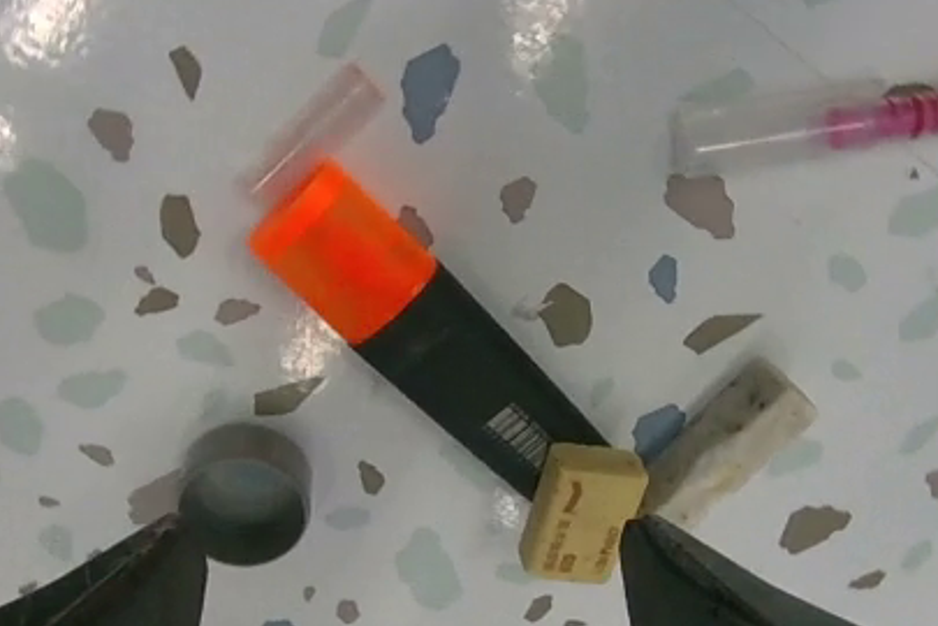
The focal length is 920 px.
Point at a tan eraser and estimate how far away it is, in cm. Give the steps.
Position in the image: (580, 511)
Edges: (563, 580), (602, 449)
Apparent span = sqrt((602 - 563)^2 + (580 - 449)^2) = 137 px
Physical span ≈ 3.4 cm
Distance = focal length * physical span / apparent span = 920 * 3.4 / 137 = 22.8 cm
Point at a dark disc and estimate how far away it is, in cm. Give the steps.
Position in the image: (244, 495)
Edges: (244, 425), (244, 564)
Apparent span = 564 - 425 = 139 px
Physical span ≈ 3.4 cm
Distance = focal length * physical span / apparent span = 920 * 3.4 / 139 = 22.5 cm
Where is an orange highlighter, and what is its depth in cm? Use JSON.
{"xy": [424, 323], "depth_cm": 19.8}
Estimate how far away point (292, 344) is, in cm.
21.6
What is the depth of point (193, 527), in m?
0.22
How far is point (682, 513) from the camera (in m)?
0.22
